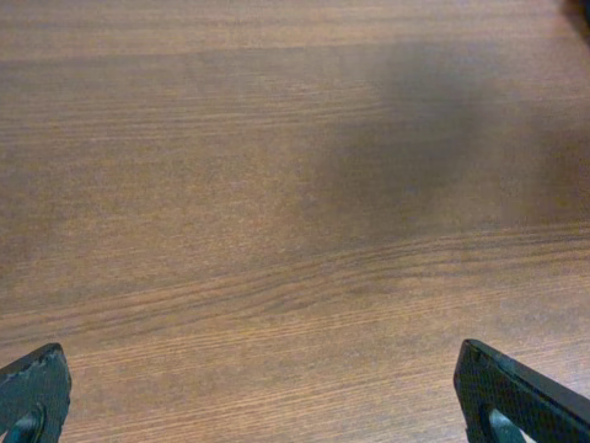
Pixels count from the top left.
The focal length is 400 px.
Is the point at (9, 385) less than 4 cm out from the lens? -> no
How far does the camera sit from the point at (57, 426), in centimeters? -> It's roughly 8.6 cm from the lens.
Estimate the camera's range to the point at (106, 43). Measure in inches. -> 15.3 in, roughly.
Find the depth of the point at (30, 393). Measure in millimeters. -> Looks like 76 mm.
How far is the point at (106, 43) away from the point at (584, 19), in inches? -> ~23.4 in
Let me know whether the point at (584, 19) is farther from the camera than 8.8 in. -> yes
